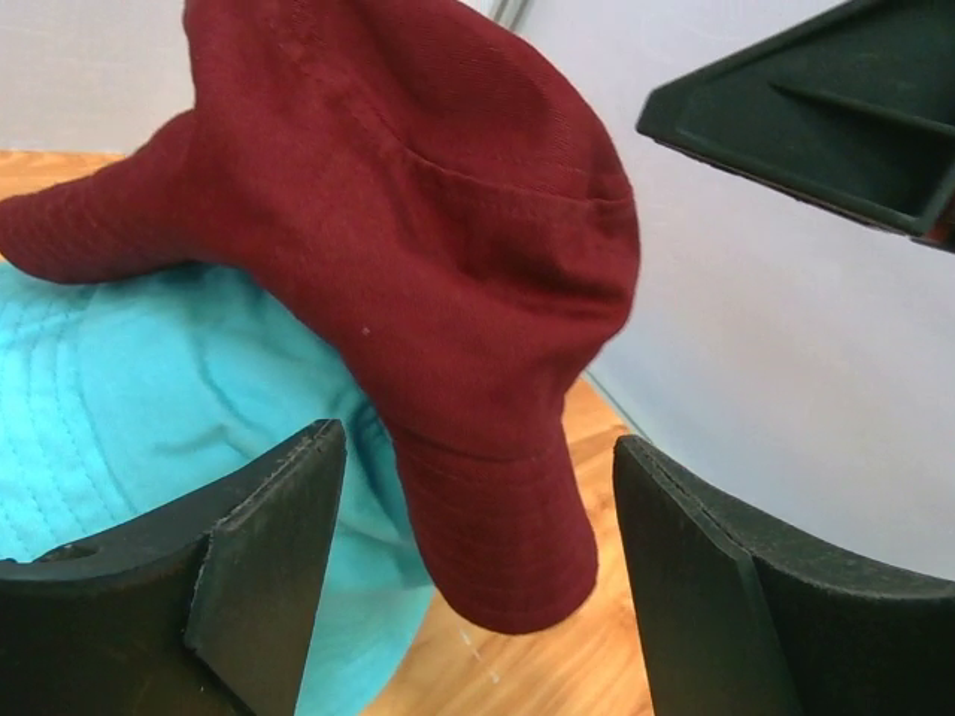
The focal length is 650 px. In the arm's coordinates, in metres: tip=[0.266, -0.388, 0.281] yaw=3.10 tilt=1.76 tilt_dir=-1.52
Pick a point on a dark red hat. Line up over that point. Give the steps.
Dark red hat: at (385, 167)
Where the gripper would land: (469, 460)
Error right in the picture ≈ -0.042 m
Error up in the picture ≈ 0.035 m
Picture right, in the arm's axes = (cos(yaw), sin(yaw)) = (cos(3.10), sin(3.10)) = (-0.999, 0.042)
Picture up, in the arm's axes = (-sin(yaw), cos(yaw)) = (-0.042, -0.999)
Move = error right × picture right + error up × picture up = -0.042 × (-0.999, 0.042) + 0.035 × (-0.042, -0.999) = (0.040, -0.037) m
New position = tip + move = (0.266, -0.388) + (0.040, -0.037) = (0.306, -0.425) m
Length of the move = √(0.040² + (-0.037)²) = 0.054 m
Lined up to begin with (within 0.02 m)? 0.054 ≥ 0.02, so no
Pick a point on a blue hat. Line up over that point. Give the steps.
Blue hat: at (82, 399)
Where the gripper would land: (469, 460)
Error right in the picture ≈ -0.100 m
Error up in the picture ≈ 0.033 m
Picture right, in the arm's axes = (cos(yaw), sin(yaw)) = (cos(3.10), sin(3.10)) = (-0.999, 0.042)
Picture up, in the arm's axes = (-sin(yaw), cos(yaw)) = (-0.042, -0.999)
Move = error right × picture right + error up × picture up = -0.100 × (-0.999, 0.042) + 0.033 × (-0.042, -0.999) = (0.099, -0.037) m
New position = tip + move = (0.266, -0.388) + (0.099, -0.037) = (0.365, -0.425) m
Length of the move = √(0.099² + (-0.037)²) = 0.106 m
Lined up to begin with (within 0.02 m)? 0.106 ≥ 0.02, so no
